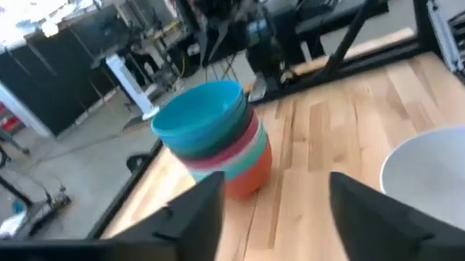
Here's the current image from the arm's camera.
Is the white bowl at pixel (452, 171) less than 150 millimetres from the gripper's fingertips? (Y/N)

N

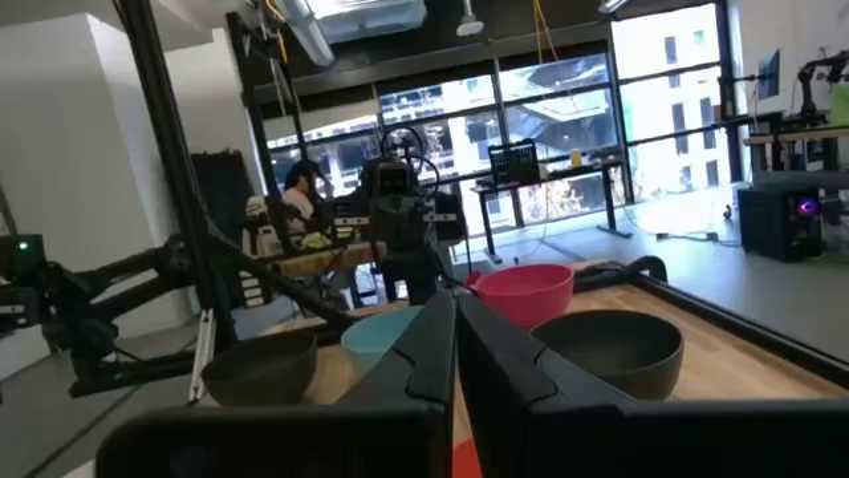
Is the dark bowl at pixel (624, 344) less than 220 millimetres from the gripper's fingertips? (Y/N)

N

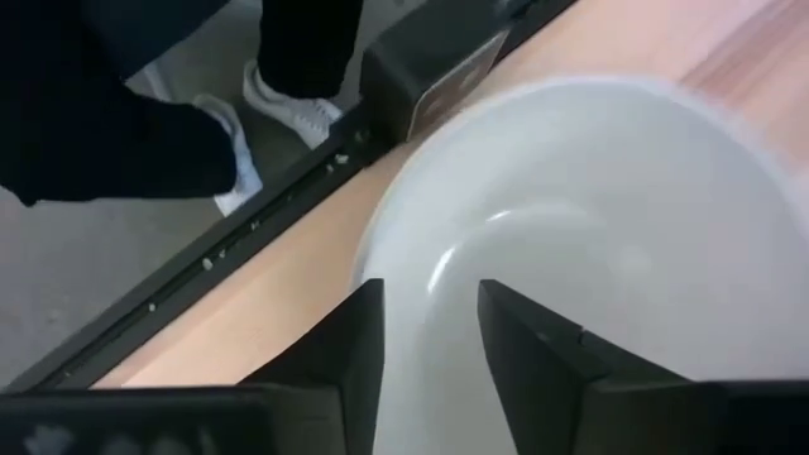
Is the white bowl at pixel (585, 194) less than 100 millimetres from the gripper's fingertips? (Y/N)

Y

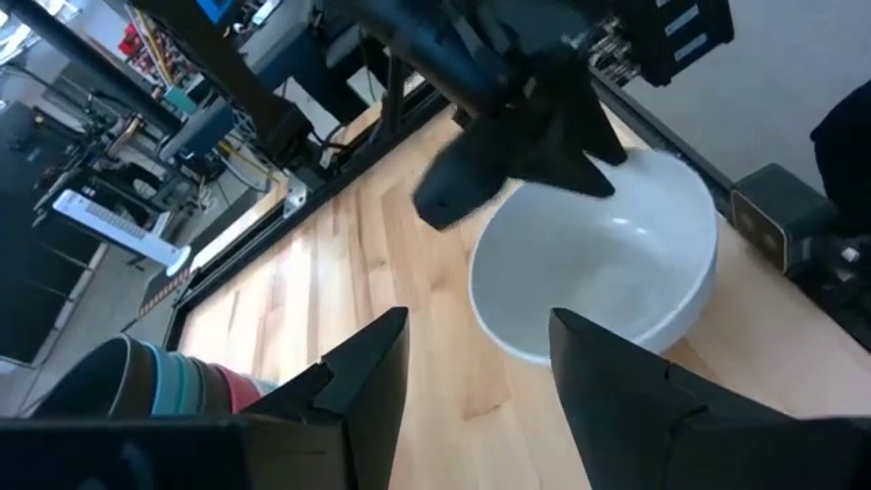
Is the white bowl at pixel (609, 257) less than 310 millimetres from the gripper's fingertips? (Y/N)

Y

